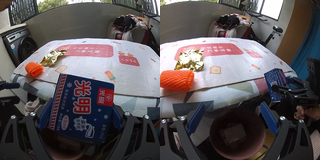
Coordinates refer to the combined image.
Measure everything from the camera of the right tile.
For the table at [232, 59] versus the exercise bike at [269, 35], the deeper object is the exercise bike.
For the pink bin at [237, 134] versus point [176, 94], the deeper object is the pink bin at [237, 134].
For the carton at [275, 83] versus the gold foil wrapper at [189, 60], the deeper object is the gold foil wrapper.
For point [206, 136] versus point [219, 37], the deeper object is point [219, 37].
For point [251, 34] versus point [200, 141], the deeper object is point [251, 34].
For point [204, 20] versus point [227, 143], the deeper object is point [204, 20].
Taking depth into account, the pink bin at [237, 134] and the exercise bike at [269, 35] are 1530 millimetres apart.
The estimated distance from point [176, 94] to the table at [232, 59] is 273 millimetres.
